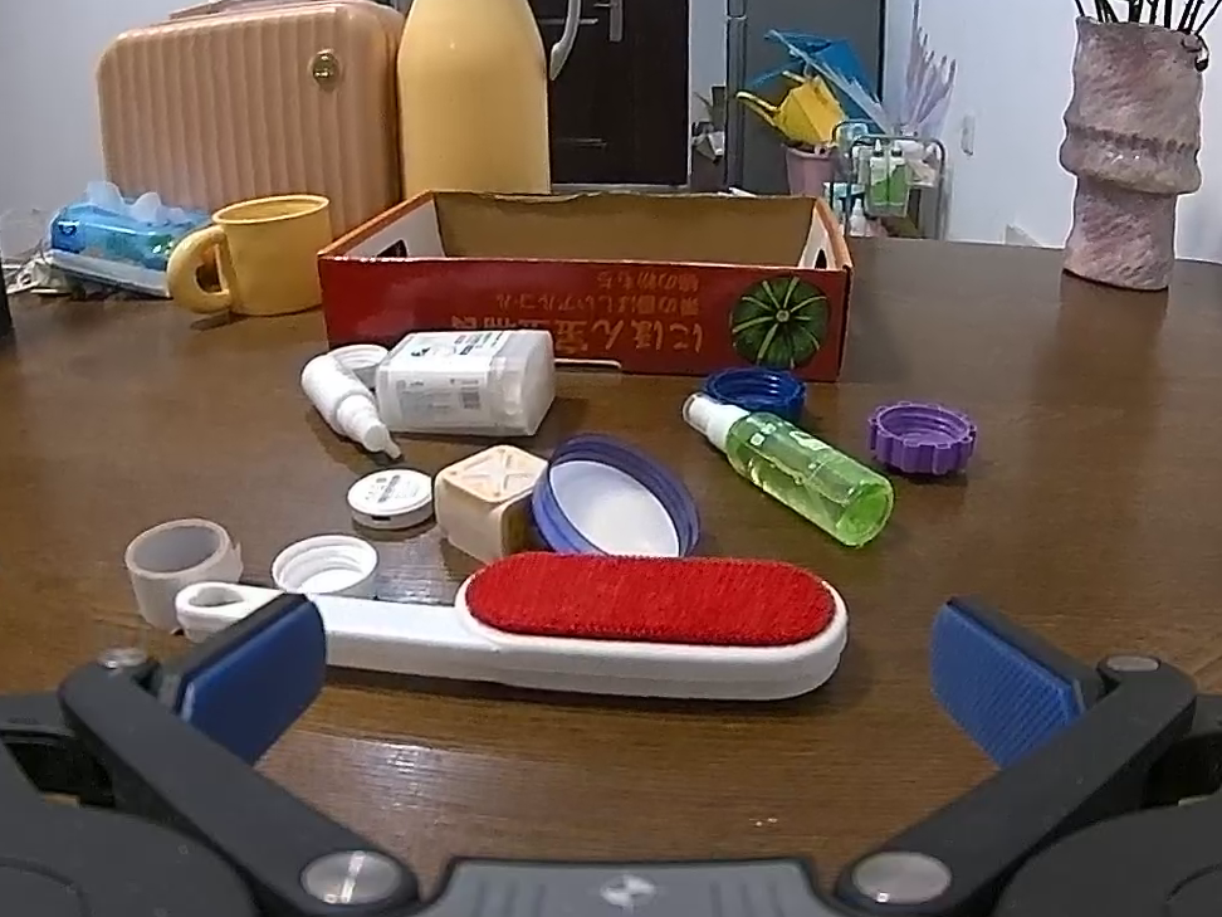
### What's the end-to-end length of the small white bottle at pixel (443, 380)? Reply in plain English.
I'd say 0.094 metres.

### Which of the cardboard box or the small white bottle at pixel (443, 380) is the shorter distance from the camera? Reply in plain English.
The small white bottle is nearer.

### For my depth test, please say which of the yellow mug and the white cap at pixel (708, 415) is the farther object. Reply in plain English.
The yellow mug, I'd say.

